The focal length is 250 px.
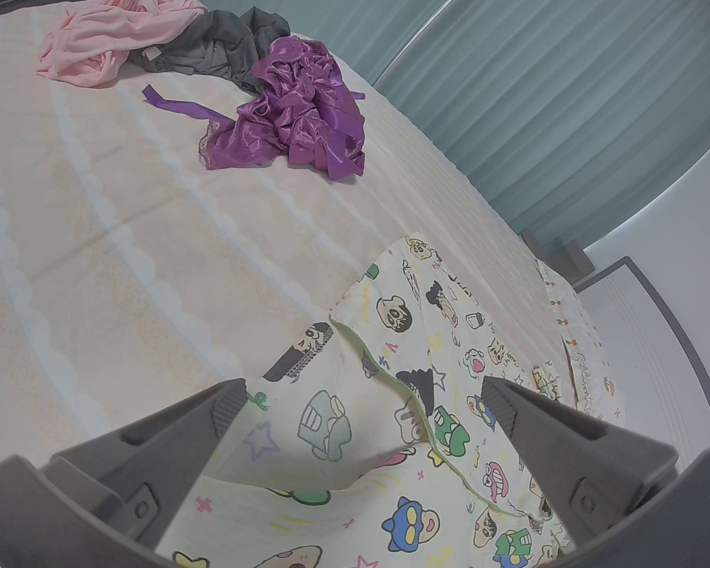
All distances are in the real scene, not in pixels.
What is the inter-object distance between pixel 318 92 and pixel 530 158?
136.5 cm

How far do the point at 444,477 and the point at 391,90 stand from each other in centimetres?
153.5

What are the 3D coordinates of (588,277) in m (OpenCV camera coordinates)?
(1.311, -0.004, 1.084)

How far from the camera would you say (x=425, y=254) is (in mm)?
350

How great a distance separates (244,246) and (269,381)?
105 mm

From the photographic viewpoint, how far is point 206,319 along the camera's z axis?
147 mm

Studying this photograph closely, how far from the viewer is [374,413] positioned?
182 mm

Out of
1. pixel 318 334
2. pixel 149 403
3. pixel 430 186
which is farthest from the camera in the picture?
pixel 430 186

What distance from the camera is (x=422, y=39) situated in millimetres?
893

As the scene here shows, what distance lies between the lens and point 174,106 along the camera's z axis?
196 millimetres

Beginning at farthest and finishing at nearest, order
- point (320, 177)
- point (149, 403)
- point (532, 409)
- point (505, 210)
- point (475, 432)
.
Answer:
point (505, 210)
point (320, 177)
point (475, 432)
point (149, 403)
point (532, 409)

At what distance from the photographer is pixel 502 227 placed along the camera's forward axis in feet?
3.064

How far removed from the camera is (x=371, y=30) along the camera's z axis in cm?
93.3

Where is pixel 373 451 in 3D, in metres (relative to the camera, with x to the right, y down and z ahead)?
(0.013, 0.122, 0.165)

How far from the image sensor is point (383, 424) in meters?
0.181

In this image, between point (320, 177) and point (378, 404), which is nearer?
point (378, 404)

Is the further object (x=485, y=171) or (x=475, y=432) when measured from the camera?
(x=485, y=171)

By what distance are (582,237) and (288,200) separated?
1.859 m

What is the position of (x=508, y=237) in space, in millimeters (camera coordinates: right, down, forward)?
(624, -178, 905)

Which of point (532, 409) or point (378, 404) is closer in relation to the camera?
point (532, 409)

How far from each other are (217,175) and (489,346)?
0.402m

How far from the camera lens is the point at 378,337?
0.203m

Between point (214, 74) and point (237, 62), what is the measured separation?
0.039 metres
